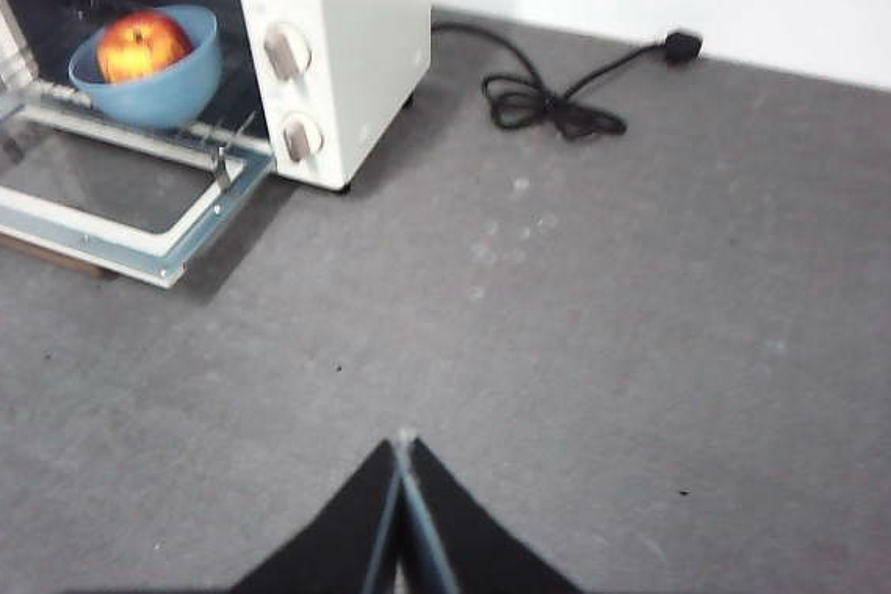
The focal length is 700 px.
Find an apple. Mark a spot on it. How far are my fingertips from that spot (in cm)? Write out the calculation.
Where the fingertips would meet: at (409, 490), depth ≈ 12.3 cm
Apple: at (143, 44), depth ≈ 53.1 cm
Ahead = object depth − fingertip depth = 53.1 − 12.3 = 40.8 cm
Right of the fingertips ≈ -19.6 cm
Down from the fingertips ≈ -23.6 cm
Straight-line distance = √(ahead² + right² + down²) = √(40.8² + (-19.6)² + (-23.6)²) = 51.0 cm
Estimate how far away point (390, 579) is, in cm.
11.0
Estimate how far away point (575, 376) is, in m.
0.515
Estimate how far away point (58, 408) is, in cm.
50.4
